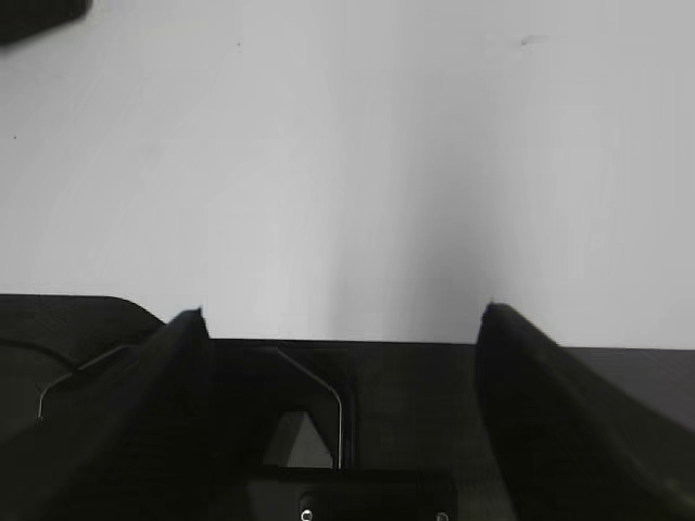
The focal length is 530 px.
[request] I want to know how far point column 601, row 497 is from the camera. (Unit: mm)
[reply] 70 mm
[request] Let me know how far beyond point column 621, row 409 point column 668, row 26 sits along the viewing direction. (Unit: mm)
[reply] 228 mm
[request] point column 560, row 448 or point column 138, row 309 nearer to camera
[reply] point column 560, row 448
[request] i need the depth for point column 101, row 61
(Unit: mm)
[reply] 330 mm
